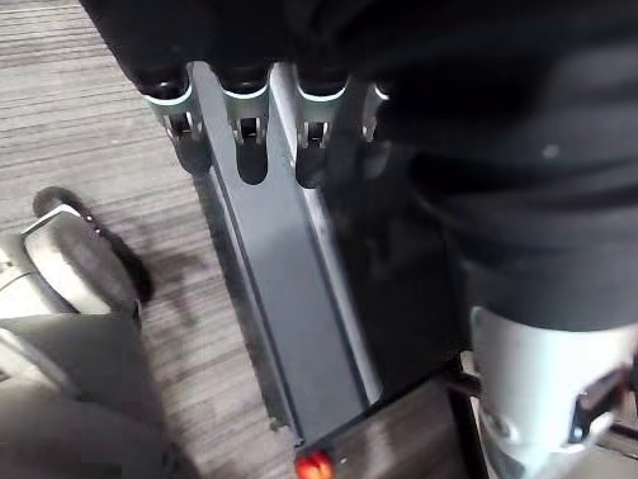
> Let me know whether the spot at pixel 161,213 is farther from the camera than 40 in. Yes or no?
No
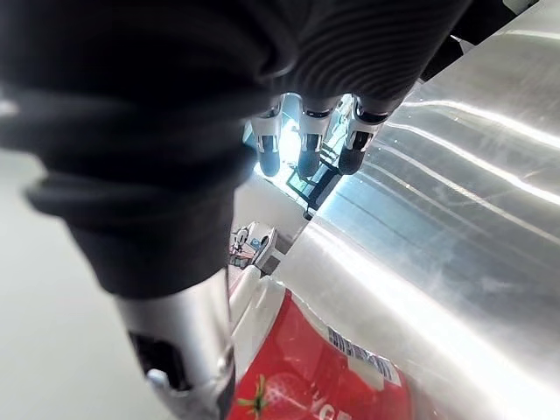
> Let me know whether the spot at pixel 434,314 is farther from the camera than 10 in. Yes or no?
No
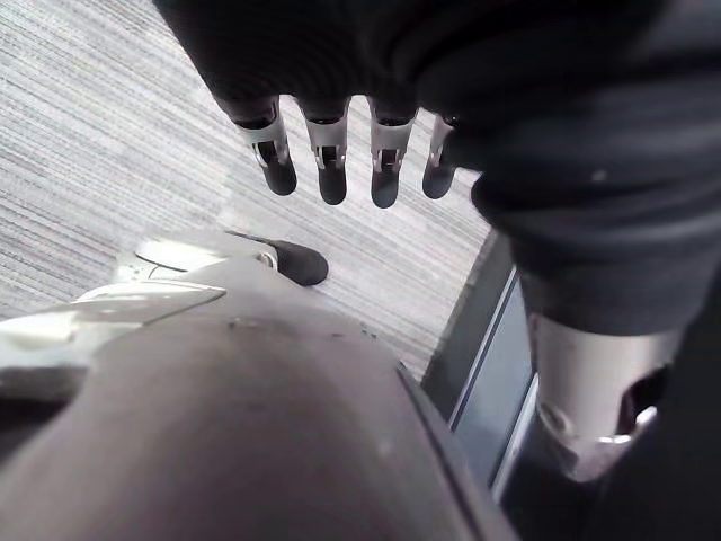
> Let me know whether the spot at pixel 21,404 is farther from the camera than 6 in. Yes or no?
No
